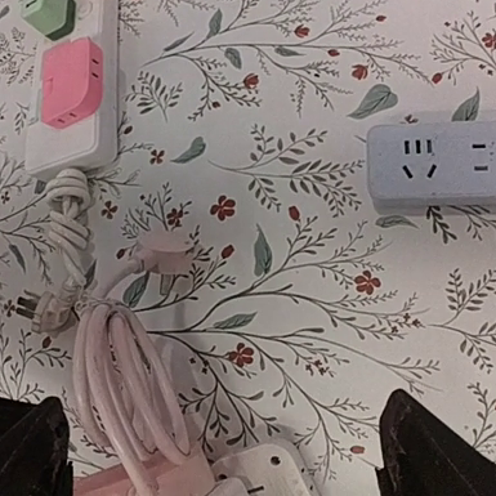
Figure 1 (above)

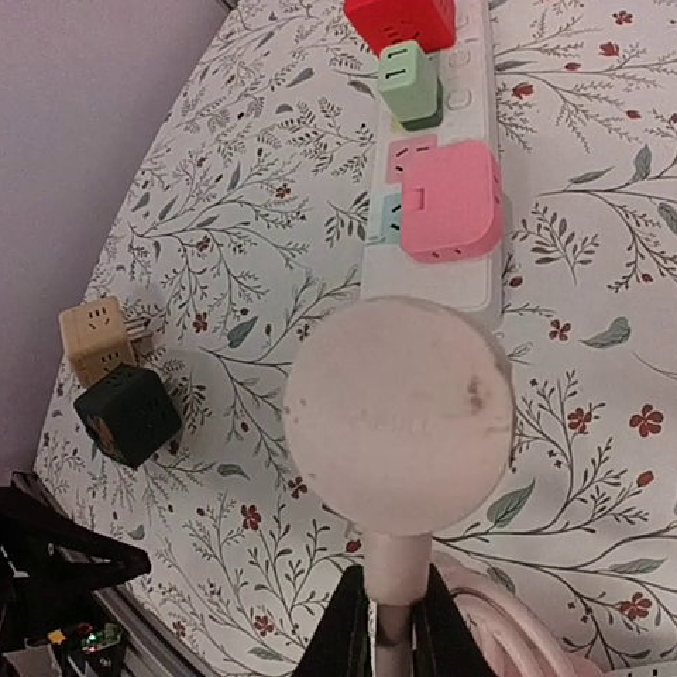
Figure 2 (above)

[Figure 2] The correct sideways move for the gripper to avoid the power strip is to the left.
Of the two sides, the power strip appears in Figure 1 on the left.
